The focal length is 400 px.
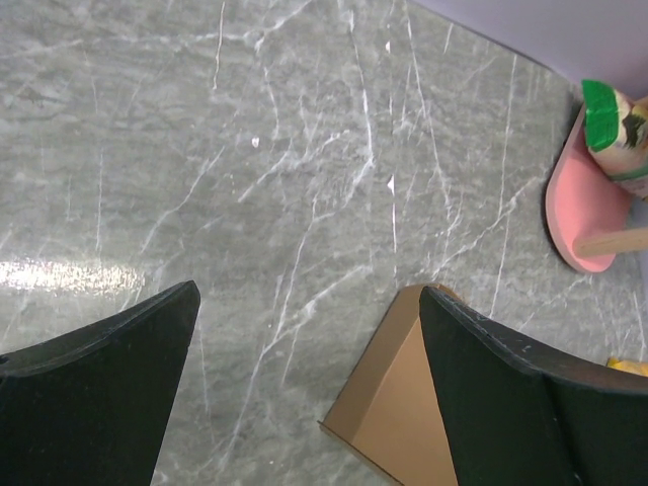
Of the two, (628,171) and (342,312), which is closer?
(342,312)

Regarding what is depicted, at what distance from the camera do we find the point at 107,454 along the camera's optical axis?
0.09m

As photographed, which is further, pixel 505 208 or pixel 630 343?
pixel 630 343

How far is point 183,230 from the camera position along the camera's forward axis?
1.198ft

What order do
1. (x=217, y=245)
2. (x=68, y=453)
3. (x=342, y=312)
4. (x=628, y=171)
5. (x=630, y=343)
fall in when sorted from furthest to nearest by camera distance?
1. (x=630, y=343)
2. (x=628, y=171)
3. (x=342, y=312)
4. (x=217, y=245)
5. (x=68, y=453)

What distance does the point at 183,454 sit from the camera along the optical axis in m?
0.34

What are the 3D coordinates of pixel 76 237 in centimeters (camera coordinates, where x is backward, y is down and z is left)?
(-32.4, -0.7, 20.3)

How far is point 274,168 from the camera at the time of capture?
420mm

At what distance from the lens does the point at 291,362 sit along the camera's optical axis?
1.290 feet

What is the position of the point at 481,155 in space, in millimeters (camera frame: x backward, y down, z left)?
(-584, -133, -235)

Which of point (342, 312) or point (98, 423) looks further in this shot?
point (342, 312)

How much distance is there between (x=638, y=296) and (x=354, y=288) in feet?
2.06

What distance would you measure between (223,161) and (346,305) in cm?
19.8

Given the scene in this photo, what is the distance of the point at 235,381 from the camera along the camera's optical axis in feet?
1.20

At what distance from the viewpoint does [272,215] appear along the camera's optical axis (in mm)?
410

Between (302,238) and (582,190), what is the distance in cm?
50.9

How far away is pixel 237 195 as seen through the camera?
0.40 meters

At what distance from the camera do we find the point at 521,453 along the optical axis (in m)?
0.07

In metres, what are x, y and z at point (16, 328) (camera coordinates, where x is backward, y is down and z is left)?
(-0.296, 0.063, 0.231)

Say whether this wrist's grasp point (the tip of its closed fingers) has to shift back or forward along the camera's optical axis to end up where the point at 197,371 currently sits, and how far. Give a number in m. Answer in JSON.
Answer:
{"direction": "forward", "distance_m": 0.202}

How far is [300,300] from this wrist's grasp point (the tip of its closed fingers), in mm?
262

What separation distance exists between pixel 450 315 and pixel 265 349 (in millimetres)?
295

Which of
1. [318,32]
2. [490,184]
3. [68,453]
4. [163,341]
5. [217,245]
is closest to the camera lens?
[68,453]

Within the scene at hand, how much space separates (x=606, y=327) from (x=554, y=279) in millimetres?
154

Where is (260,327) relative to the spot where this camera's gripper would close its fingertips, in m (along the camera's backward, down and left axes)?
(-0.235, 0.062, 0.054)

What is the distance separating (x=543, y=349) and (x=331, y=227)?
358 mm

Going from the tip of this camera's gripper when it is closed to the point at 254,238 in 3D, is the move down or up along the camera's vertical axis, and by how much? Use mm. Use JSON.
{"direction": "up", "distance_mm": 25}
